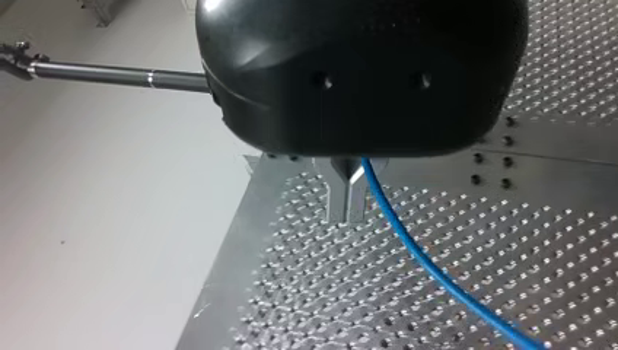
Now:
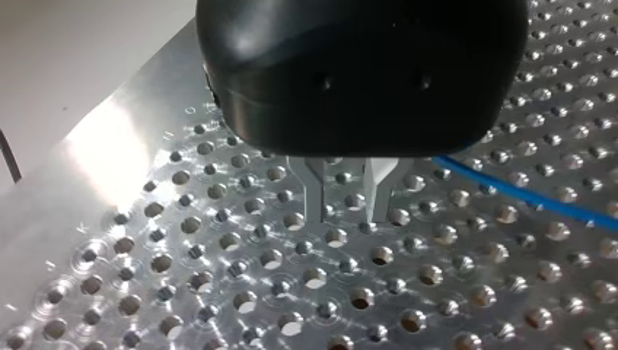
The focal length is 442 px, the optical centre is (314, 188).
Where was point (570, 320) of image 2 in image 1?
out of view
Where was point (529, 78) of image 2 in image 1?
out of view
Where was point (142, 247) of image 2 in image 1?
out of view
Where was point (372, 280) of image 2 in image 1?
out of view
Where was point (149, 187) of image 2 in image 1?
out of view
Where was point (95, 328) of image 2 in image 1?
out of view
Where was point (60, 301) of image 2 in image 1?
out of view
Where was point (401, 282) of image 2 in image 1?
out of view
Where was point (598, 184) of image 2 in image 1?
out of view
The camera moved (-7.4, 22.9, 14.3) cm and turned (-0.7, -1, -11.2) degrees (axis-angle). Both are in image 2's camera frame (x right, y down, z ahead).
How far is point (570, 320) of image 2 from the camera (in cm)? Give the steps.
Match in image 1: out of view, so can't triangulate
Estimated depth ≈ 16.1 cm
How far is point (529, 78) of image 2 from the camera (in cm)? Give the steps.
Match in image 1: out of view, so can't triangulate
Estimated depth ≈ 23.7 cm
